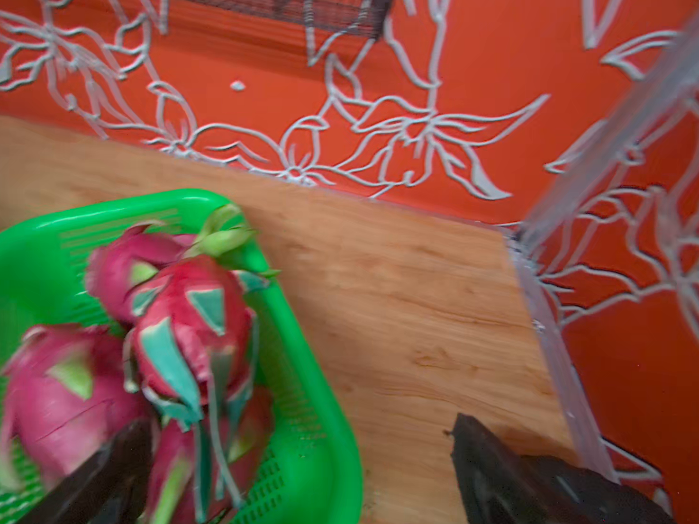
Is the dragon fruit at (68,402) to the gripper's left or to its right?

My answer: left.

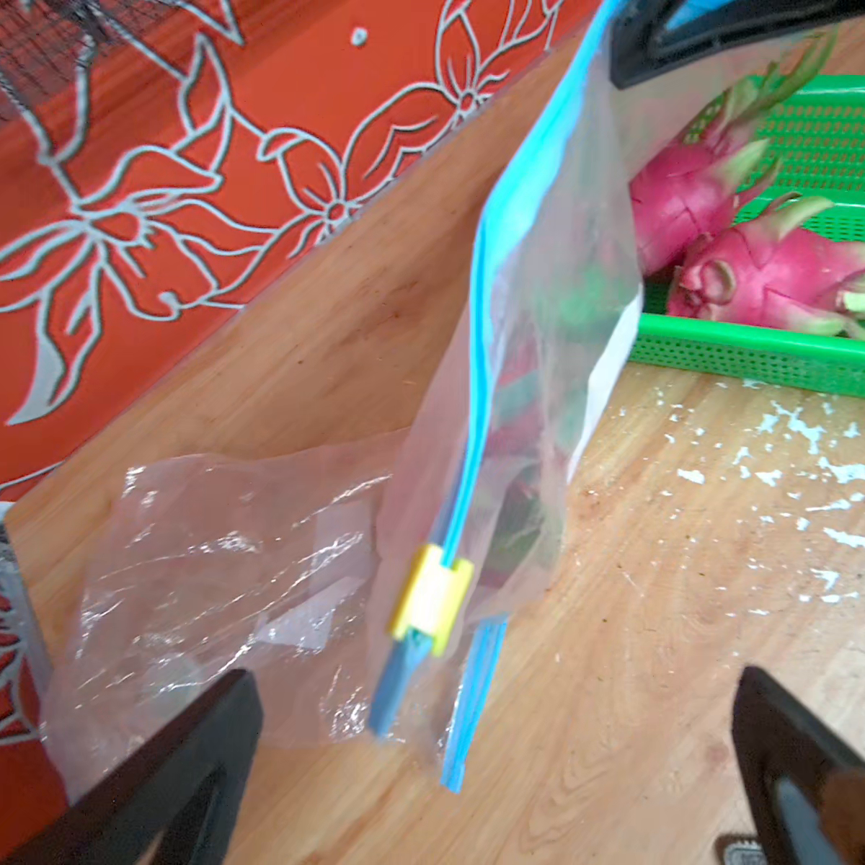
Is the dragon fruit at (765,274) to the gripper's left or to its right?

My answer: right.

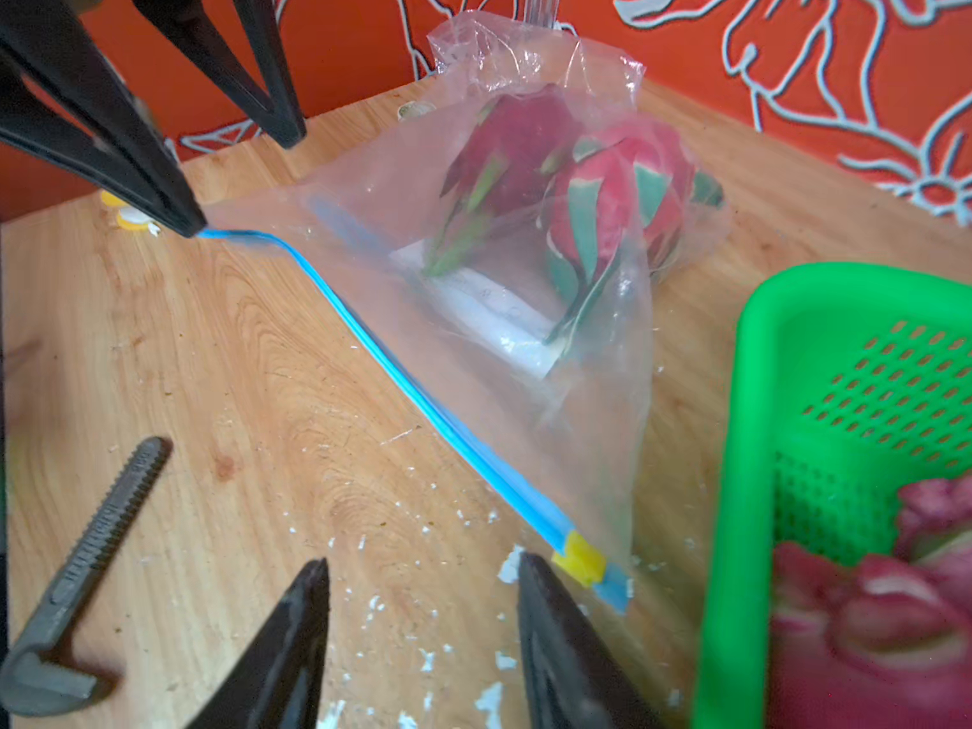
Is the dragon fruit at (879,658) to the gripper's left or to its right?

My answer: right.

